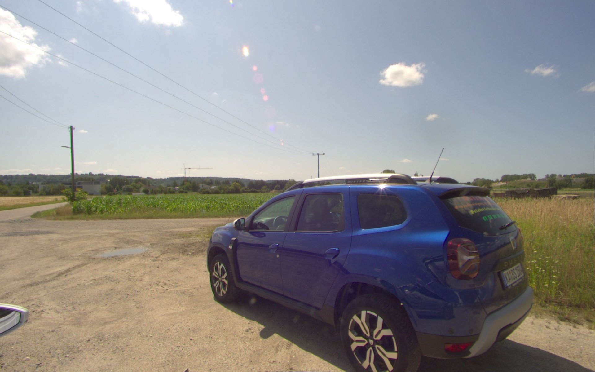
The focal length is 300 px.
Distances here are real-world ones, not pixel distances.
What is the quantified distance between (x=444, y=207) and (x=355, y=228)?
2.44 ft

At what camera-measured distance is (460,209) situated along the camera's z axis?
2336 millimetres

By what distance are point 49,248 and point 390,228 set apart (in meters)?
9.71

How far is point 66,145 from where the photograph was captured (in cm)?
3216

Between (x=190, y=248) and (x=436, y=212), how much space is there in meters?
7.52

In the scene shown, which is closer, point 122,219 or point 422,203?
point 422,203

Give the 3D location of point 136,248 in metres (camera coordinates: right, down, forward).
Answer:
(-4.60, 1.54, 8.65)

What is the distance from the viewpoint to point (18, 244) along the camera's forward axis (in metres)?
8.96

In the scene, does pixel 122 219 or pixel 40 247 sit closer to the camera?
pixel 40 247

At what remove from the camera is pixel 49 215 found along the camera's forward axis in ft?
59.5

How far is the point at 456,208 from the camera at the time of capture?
2260 millimetres

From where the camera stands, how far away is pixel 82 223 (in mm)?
14587

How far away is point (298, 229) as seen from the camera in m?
3.36

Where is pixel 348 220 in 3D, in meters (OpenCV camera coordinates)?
(0.46, 0.25, 2.77)

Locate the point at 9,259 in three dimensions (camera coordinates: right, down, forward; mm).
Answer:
(-6814, 1528, 7177)

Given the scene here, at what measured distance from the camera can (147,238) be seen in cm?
1026

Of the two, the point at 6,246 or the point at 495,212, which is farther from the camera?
the point at 6,246

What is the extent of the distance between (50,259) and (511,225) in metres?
8.84

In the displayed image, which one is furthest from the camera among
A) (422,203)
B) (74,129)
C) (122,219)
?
(74,129)

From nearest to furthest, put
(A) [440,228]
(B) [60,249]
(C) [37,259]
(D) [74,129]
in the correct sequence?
(A) [440,228] < (C) [37,259] < (B) [60,249] < (D) [74,129]

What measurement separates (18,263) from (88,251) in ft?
5.03

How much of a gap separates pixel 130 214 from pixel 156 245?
10.3 m

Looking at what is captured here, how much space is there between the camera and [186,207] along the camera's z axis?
2103cm
